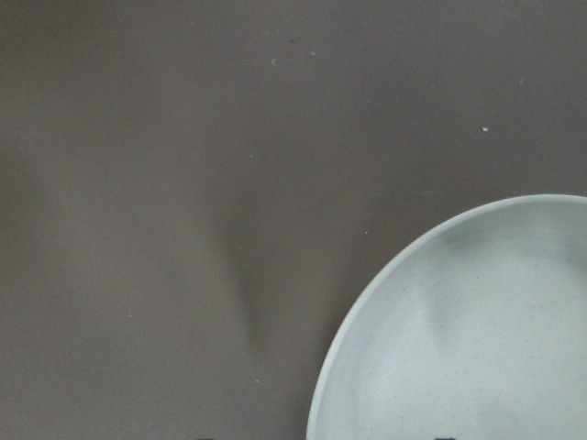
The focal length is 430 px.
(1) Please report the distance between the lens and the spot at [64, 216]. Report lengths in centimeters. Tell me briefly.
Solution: The distance between the lens and the spot at [64, 216] is 17.7cm.
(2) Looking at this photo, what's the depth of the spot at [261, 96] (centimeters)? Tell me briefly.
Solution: The estimated depth of the spot at [261, 96] from the camera is 18.5cm.
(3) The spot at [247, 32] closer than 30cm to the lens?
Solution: yes
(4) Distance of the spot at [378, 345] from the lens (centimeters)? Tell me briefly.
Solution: The distance from the camera to the spot at [378, 345] is 18.5cm.
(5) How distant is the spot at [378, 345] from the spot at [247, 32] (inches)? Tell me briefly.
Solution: As the crow flies, the spot at [247, 32] to the spot at [378, 345] is 5.8in.
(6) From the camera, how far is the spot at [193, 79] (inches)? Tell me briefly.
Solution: The distance from the camera to the spot at [193, 79] is 7.2in.
